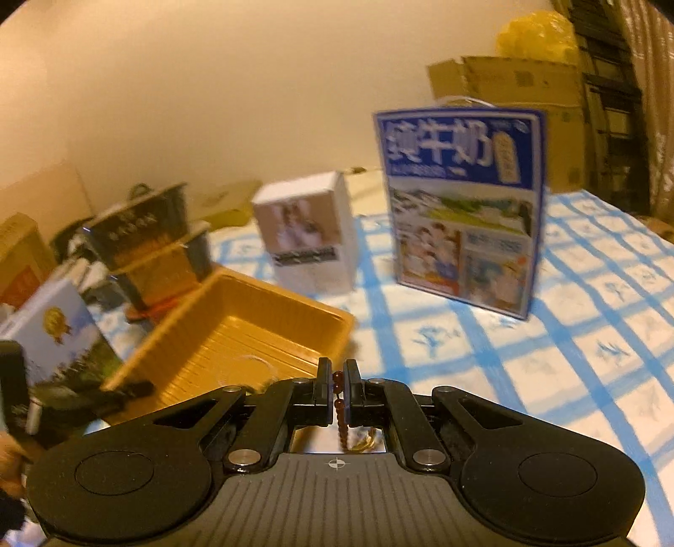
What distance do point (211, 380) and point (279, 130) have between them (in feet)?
3.49

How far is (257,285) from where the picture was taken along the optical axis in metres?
0.42

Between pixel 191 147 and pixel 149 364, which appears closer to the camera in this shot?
pixel 149 364

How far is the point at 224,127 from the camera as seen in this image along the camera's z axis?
1094mm

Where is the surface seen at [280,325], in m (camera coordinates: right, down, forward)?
(-0.077, 0.047, 0.432)

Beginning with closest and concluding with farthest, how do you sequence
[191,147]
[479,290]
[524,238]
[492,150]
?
[492,150] < [524,238] < [479,290] < [191,147]

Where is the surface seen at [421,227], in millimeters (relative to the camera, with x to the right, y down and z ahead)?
(122, -92, 436)

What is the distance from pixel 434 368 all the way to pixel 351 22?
1.24m

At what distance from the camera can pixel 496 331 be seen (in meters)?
0.38

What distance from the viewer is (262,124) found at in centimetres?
110.4

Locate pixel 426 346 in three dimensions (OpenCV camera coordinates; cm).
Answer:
(11.8, 7.2, 39.4)

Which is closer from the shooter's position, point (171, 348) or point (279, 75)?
point (171, 348)

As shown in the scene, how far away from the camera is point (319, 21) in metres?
0.87

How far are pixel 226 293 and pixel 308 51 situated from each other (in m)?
1.05

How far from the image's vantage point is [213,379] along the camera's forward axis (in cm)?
37.7

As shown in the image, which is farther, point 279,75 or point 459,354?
point 279,75

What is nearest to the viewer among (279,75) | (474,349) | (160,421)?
(160,421)

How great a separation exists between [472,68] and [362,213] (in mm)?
496

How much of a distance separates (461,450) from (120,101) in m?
1.58

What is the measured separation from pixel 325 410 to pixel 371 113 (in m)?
1.25

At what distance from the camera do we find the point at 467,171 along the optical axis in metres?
0.34

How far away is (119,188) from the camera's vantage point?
3.832 ft

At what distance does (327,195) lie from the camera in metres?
0.44
